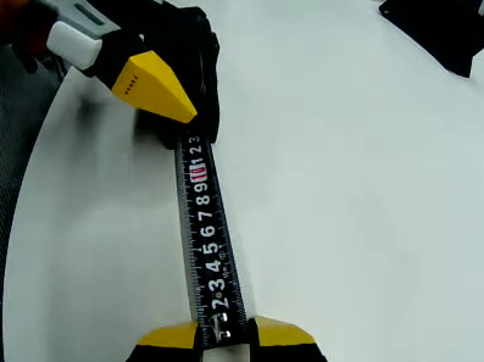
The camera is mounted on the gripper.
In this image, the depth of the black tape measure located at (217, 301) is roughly 4.7 inches.
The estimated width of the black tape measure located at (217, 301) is 0.9 inches.
